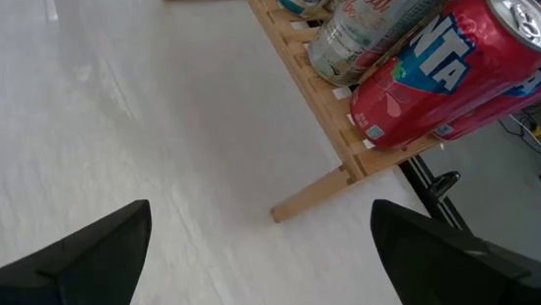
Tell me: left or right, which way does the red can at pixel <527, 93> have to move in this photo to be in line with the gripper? Left
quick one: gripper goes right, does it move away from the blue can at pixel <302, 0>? No
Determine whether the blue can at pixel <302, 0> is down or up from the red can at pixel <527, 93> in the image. Up
